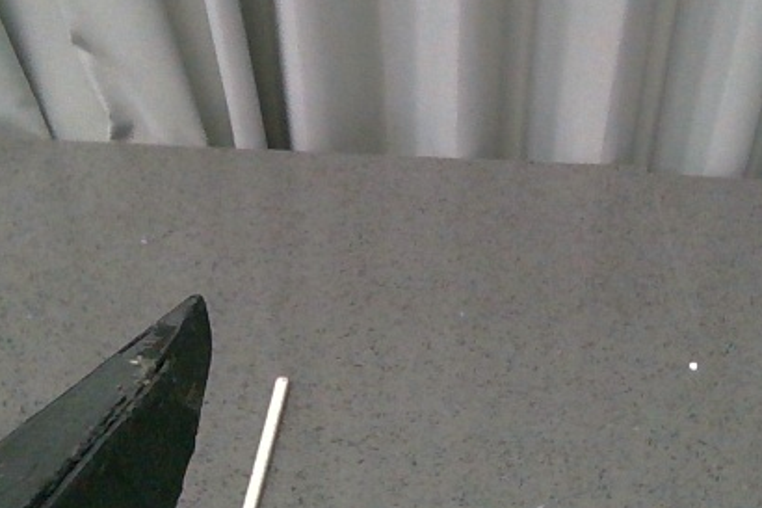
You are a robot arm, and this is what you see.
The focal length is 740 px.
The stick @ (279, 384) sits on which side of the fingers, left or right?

left

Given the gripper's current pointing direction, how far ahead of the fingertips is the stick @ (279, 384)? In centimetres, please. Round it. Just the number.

24

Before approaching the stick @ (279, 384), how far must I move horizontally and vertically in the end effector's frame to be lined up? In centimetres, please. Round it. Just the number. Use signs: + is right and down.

(-11, 28)

